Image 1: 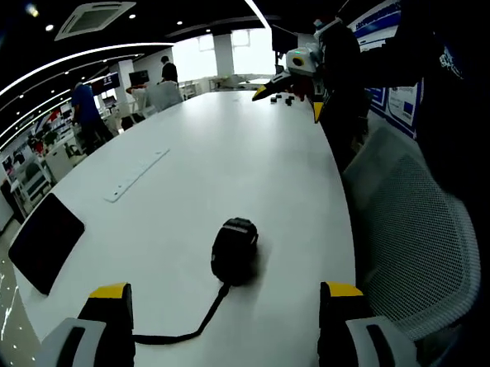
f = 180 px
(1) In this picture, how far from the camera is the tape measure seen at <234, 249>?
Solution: 7.6 inches
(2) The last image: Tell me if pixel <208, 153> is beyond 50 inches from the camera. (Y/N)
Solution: N
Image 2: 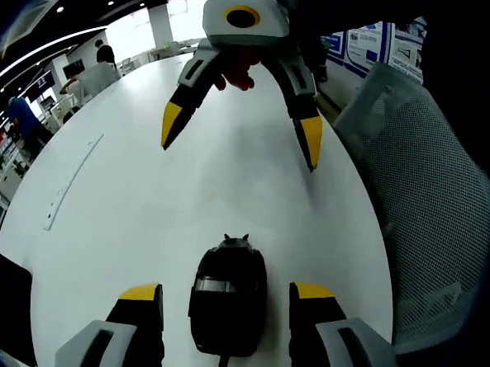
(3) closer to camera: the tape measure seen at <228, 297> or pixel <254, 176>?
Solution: the tape measure seen at <228, 297>
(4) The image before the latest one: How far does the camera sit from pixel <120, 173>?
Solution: 20.0 inches
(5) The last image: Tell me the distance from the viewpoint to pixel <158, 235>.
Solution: 7.4 inches
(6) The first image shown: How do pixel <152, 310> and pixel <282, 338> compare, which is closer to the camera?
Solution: pixel <282, 338>
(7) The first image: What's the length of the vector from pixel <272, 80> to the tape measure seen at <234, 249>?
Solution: 14.9 inches
